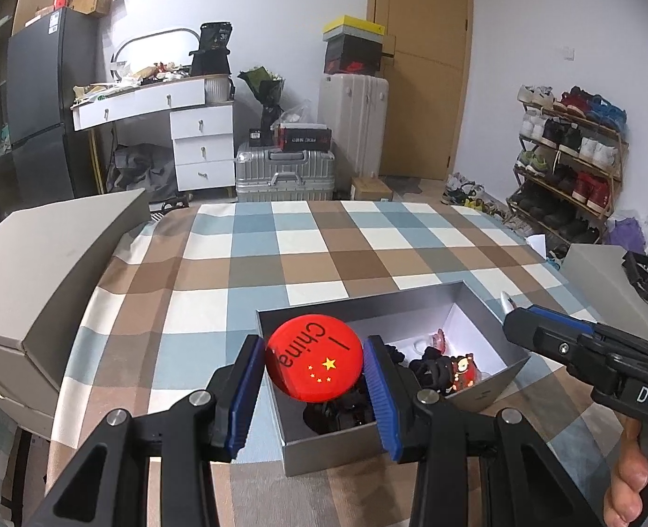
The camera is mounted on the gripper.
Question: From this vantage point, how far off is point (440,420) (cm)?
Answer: Approx. 6.6 cm.

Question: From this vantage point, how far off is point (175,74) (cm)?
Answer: Approx. 112.5 cm.

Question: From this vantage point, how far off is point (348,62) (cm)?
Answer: Approx. 131.8 cm.

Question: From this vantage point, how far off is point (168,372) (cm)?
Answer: Approx. 20.2 cm.

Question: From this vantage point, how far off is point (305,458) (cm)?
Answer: Approx. 13.1 cm.

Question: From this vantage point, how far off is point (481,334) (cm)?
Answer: Approx. 21.6 cm.

